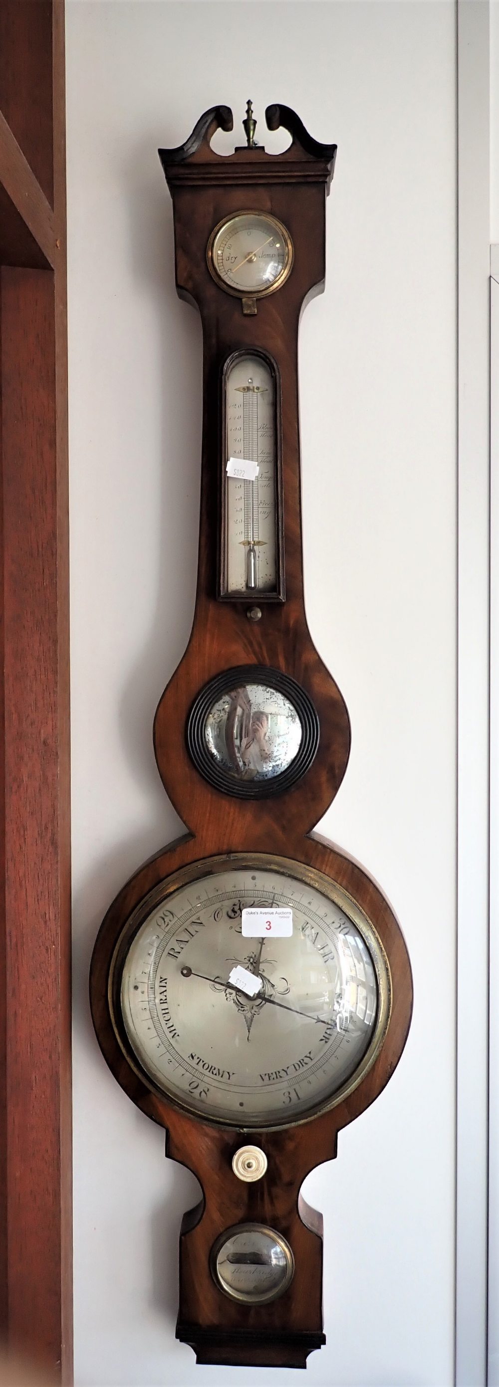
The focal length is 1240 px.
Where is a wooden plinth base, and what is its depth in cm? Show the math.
Location: (249, 1347)
Edge pixels: (177, 1337), (321, 1347)
Size in the image = √((321 − 177)² + (1347 − 1337)²) = 144 px
Real size ≈ 11.0 cm
Depth = focal length × real size / size in the image = 1240 × 11.0 / 144 = 94.7 cm
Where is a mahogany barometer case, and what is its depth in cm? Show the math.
Location: (246, 782)
Edge pixels: (246, 112), (256, 1355)
Size in the image = √((256 − 246)² + (1355 − 112)²) = 1243 px
Real size ≈ 93.9 cm
Depth = focal length × real size / size in the image = 1240 × 93.9 / 1243 = 93.7 cm
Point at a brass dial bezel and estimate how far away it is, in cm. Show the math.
Location: (288, 871)
Edge pixels: (124, 927), (385, 1027)
Size in the image = √((385 − 124)² + (1027 − 927)²) = 280 px
Real size ≈ 21.2 cm
Depth = focal length × real size / size in the image = 1240 × 21.2 / 280 = 93.9 cm
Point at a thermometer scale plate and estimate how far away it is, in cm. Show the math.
Location: (243, 493)
Edge pixels: (252, 351), (252, 598)
Size in the image = 598 − 351 = 247 px
Real size ≈ 18.6 cm
Depth = focal length × real size / size in the image = 1240 × 18.6 / 247 = 93.4 cm
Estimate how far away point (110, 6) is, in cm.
99.2
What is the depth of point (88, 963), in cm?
99.6
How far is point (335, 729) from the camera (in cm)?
94.1
